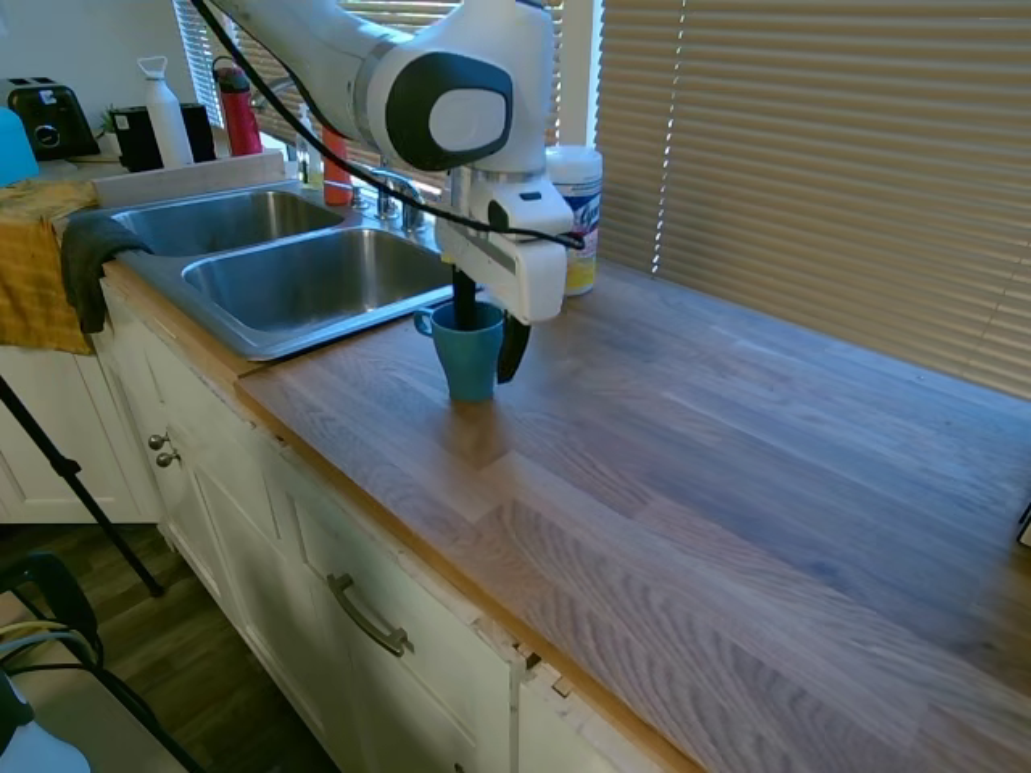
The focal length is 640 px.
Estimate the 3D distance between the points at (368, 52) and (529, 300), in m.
0.225
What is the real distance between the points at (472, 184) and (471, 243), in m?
0.084
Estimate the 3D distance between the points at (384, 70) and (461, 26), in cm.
6.9
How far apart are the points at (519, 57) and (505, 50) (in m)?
0.014
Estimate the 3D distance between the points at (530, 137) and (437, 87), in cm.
11.4
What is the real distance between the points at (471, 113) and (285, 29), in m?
0.155
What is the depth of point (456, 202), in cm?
57.4
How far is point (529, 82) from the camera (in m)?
0.505
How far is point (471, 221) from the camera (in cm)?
58.9
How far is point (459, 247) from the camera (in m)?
0.649
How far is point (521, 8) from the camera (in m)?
0.477
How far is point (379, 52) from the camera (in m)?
0.456
